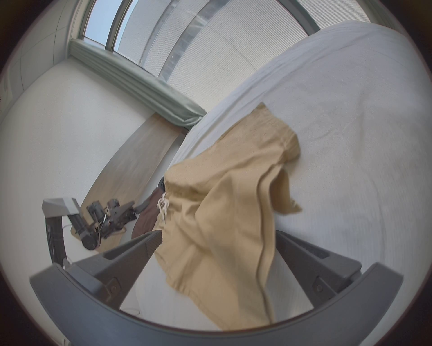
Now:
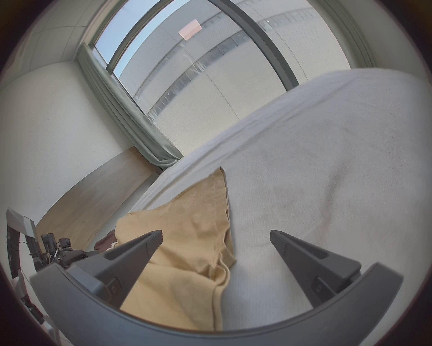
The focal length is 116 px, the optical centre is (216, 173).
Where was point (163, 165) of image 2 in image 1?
[188, 124]
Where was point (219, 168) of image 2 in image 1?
[261, 103]
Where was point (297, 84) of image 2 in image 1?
[318, 29]
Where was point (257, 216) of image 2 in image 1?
[311, 123]
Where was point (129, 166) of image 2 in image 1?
[156, 131]
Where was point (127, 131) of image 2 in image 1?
[145, 100]
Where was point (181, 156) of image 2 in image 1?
[205, 112]
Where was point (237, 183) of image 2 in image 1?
[284, 109]
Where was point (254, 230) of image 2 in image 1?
[312, 131]
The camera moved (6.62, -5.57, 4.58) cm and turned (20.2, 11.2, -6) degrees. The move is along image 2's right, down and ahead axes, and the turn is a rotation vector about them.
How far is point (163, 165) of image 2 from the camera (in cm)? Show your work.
In image 1: (188, 124)
Lens distortion: small
Corrected for the turn = (188, 124) rotated by (-20.2, -11.2, 6) degrees = (169, 162)
Disparity in x = 169 - 163 = 6 px, too small to triangulate
Estimated depth ≈ 120.7 cm
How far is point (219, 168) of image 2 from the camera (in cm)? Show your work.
In image 1: (261, 103)
Lens distortion: too large to triangulate
Estimated depth ≈ 28.4 cm
